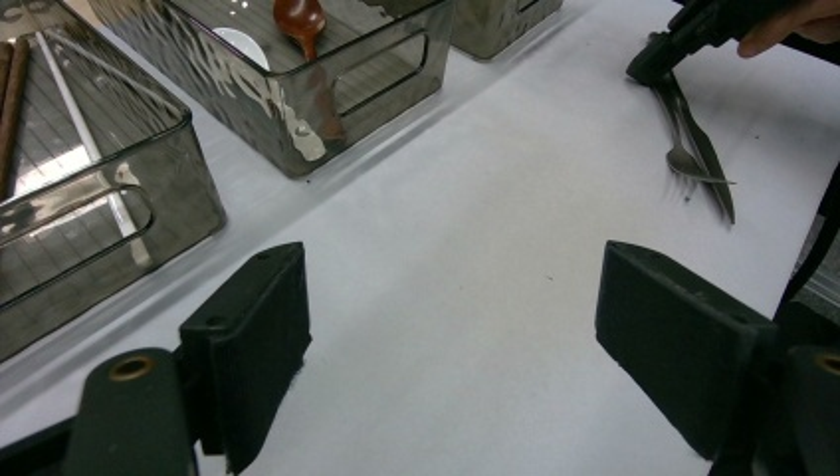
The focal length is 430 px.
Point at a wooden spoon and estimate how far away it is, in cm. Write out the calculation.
Location: (304, 28)
Opposite edges: (282, 30), (321, 30)
Apparent span = 321 - 282 = 39 px
Physical span ~ 3.2 cm
Depth = focal length * physical span / apparent span = 430 * 3.2 / 39 = 35.3 cm
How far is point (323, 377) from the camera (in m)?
0.205
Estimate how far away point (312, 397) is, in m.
0.199
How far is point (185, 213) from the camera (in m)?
0.216
